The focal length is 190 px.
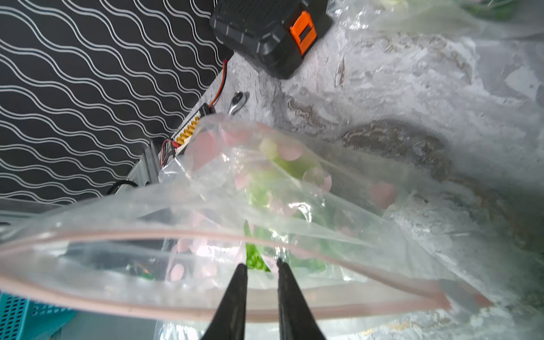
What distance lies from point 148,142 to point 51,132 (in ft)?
0.638

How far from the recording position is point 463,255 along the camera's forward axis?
17.8 centimetres

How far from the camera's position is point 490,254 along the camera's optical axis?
17.0cm

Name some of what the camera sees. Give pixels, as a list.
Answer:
- cabbage [282,167]

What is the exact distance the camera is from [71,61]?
385 mm

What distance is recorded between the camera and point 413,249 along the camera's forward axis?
0.197 m

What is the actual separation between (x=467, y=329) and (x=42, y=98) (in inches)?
28.55

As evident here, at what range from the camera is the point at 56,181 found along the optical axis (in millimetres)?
500

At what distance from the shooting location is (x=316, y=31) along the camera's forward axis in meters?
0.320

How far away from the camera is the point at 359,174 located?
0.245m

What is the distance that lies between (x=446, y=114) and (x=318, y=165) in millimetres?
151

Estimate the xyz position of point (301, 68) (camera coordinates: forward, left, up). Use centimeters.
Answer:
(34.8, -6.9, 16.7)

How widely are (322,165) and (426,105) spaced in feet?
0.455

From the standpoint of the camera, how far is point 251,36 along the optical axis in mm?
327

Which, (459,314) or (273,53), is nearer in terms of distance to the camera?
(459,314)

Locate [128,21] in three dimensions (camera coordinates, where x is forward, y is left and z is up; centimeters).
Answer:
(39.6, 28.2, 28.2)

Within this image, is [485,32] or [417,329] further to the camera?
[485,32]

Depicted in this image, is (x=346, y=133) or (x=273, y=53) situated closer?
(x=346, y=133)
